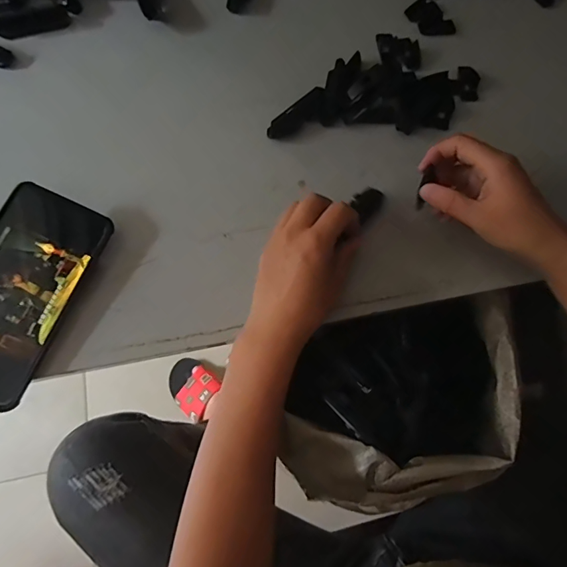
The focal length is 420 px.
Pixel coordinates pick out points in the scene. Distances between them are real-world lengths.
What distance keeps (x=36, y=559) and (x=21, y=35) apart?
90.1 centimetres

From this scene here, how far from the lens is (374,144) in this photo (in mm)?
410

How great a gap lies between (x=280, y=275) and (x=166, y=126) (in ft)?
0.666

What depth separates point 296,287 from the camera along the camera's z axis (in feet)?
1.022

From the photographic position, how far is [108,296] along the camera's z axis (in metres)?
0.370

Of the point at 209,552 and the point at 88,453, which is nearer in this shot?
the point at 209,552

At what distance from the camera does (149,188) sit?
39.0 cm

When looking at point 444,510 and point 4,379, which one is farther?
point 444,510

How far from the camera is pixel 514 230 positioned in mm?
318

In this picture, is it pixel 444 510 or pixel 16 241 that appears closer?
pixel 16 241

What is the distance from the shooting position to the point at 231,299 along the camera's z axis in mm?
373

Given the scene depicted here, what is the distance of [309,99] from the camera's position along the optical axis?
1.357 feet

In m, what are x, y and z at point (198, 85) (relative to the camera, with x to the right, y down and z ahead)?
(-0.086, -0.202, 0.420)

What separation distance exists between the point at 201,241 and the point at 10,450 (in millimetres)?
740

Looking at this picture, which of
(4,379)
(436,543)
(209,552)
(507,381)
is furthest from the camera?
(436,543)

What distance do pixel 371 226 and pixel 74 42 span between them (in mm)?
367

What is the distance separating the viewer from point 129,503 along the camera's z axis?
42.5cm

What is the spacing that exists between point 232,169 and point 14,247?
0.192 m

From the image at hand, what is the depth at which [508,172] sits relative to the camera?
0.308 m

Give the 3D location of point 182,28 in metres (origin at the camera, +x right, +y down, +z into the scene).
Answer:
(-0.109, -0.278, 0.447)

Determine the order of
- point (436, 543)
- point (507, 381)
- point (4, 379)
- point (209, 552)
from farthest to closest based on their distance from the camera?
point (436, 543) > point (507, 381) > point (4, 379) > point (209, 552)

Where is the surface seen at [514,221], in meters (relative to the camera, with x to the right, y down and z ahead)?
(0.179, -0.048, 0.316)

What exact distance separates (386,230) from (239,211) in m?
0.137
